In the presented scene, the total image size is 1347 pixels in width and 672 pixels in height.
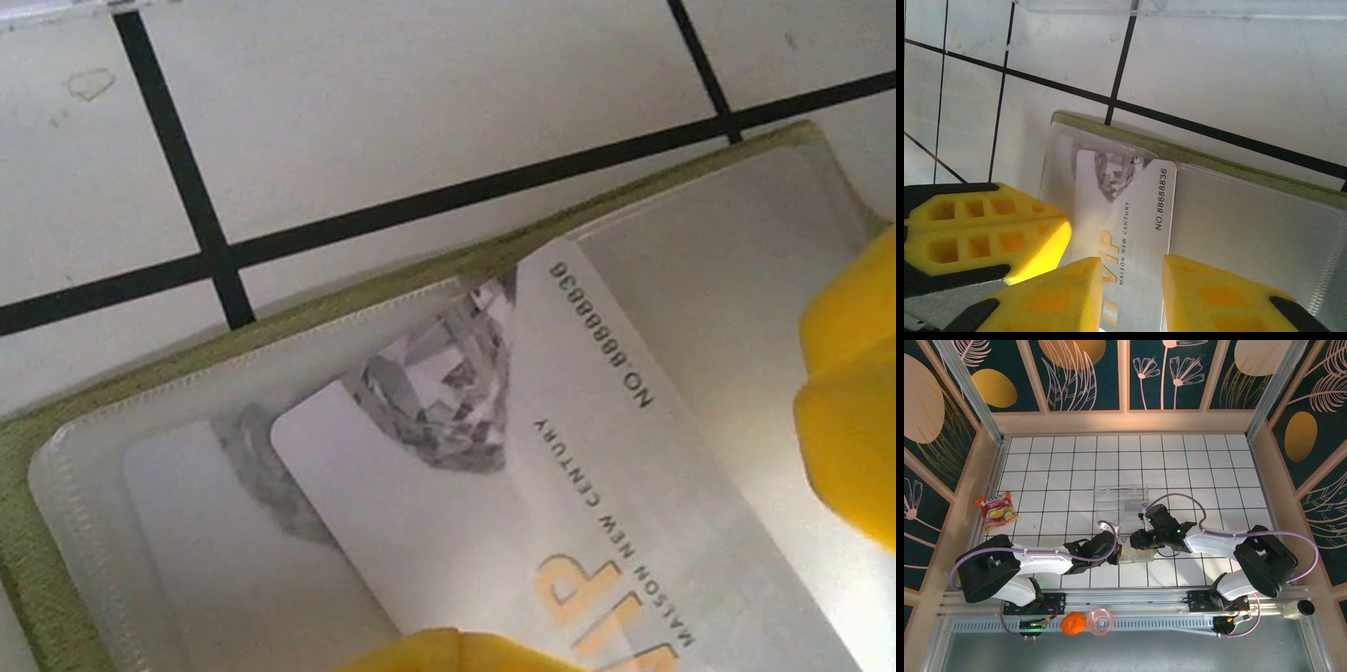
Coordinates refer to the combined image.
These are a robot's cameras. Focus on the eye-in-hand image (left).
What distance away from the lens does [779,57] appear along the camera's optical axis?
0.164 meters

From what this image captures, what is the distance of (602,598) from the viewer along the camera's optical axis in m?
0.108

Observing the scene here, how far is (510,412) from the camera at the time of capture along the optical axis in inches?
4.35

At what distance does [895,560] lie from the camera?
135 millimetres

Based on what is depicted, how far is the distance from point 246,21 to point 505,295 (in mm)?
59

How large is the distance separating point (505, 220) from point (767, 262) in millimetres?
49

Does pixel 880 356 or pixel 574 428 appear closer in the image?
pixel 880 356

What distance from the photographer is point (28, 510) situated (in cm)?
9.7

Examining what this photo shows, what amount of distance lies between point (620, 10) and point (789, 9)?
42 millimetres

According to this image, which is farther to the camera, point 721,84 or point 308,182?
point 721,84

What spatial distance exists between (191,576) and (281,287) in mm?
42

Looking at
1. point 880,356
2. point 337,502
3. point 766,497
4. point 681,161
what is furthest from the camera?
point 681,161

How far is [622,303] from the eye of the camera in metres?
0.127

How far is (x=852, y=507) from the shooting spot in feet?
0.271

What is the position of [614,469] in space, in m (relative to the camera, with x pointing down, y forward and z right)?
(0.019, 0.113, 0.024)

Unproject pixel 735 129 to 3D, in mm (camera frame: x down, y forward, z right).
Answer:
(-39, 155, 55)

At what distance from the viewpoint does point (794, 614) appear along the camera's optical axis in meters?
0.116

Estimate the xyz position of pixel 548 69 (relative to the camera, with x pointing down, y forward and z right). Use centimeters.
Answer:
(-4.6, 14.3, 1.8)

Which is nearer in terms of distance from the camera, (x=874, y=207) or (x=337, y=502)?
(x=337, y=502)

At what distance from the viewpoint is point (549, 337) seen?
4.57 inches

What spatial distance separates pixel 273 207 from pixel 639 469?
0.066 m

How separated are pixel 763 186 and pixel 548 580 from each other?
0.087m

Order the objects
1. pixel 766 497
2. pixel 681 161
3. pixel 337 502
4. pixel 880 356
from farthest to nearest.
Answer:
pixel 681 161 > pixel 766 497 > pixel 337 502 > pixel 880 356
